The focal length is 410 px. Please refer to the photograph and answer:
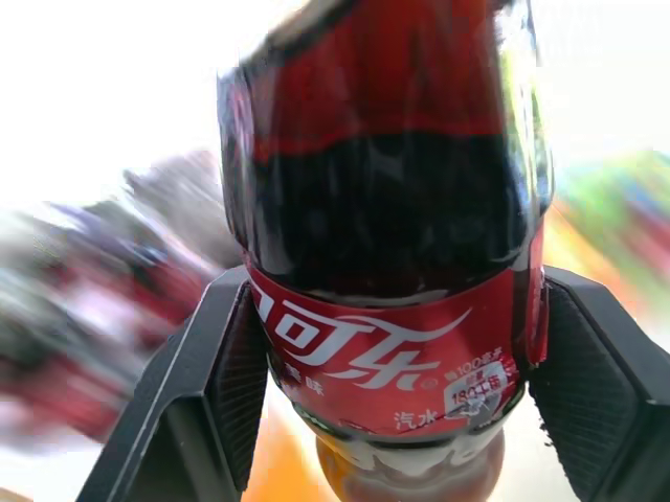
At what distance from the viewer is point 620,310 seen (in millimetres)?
68

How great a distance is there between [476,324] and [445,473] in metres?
0.034

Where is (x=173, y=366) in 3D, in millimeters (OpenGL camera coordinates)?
(-23, -17, -60)

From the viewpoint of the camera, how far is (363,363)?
6.3 centimetres

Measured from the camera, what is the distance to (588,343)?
0.213 feet

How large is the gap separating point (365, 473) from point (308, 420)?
0.053 feet

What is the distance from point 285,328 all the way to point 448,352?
2.5cm

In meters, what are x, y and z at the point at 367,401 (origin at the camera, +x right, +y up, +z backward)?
(0.006, -0.024, -0.066)

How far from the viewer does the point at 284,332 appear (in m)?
0.067

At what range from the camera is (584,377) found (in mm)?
66

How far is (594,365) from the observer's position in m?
0.064

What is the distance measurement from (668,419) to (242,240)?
0.064 meters

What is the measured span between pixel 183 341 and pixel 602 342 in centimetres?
6.6

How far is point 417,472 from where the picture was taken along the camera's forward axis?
7.3 centimetres

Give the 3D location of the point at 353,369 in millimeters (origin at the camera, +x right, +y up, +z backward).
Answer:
(4, -18, -64)

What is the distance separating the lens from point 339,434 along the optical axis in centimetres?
7.1

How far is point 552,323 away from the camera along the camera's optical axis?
73 millimetres

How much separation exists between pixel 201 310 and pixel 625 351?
6.8 cm
